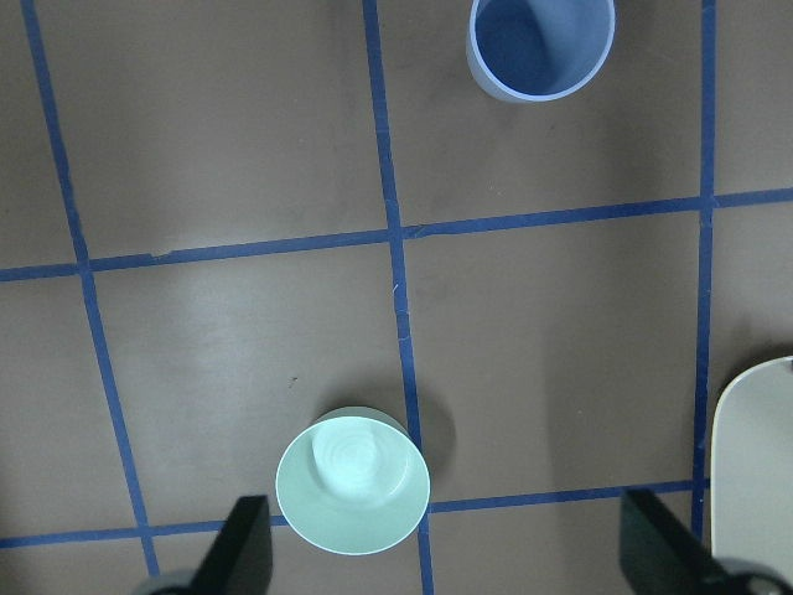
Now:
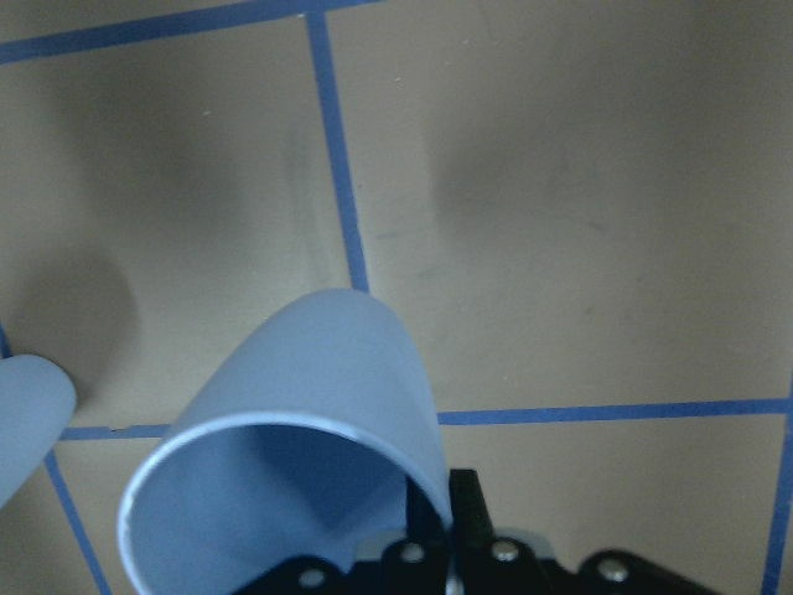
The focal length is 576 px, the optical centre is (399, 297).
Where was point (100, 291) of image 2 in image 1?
[161, 120]
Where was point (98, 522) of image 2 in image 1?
[126, 358]
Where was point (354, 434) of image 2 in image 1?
moved
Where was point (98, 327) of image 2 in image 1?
[154, 154]
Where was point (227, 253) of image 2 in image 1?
[273, 82]
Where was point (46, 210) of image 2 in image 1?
[124, 46]
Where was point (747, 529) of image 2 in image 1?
[680, 319]
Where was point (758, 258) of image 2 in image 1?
[668, 81]
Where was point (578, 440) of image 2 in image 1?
[547, 242]
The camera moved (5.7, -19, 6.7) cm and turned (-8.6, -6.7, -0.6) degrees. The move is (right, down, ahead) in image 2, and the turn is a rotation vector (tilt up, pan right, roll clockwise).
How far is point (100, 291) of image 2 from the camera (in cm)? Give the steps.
In image 1: (161, 120)
Lens distortion: small
With the camera's turn undone = (161, 120) rotated by (8.6, 6.7, 0.6) degrees = (228, 27)
Parallax in y = 27 - 291 = -264 px
Pixels from centre = 27 - 297 = -270 px
Depth = (focal length * move down - pixels from centre * move ahead) / parallax = (576 * (-19) - (-270) * 6.7) / (-264) = (-10944 - (-1809)) / (-264) = -9135 / (-264) = 34.6 cm
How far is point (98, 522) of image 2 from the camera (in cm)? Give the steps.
In image 1: (126, 358)
Lens distortion: small
With the camera's turn undone = (126, 358) rotated by (8.6, 6.7, 0.6) degrees = (205, 268)
Parallax in y = 268 - 522 = -254 px
Pixels from centre = 268 - 297 = -29 px
Depth = (focal length * move down - pixels from centre * move ahead) / parallax = (576 * (-19) - (-29) * 6.7) / (-254) = (-10944 - (-194.3)) / (-254) = -10749.7 / (-254) = 42.3 cm
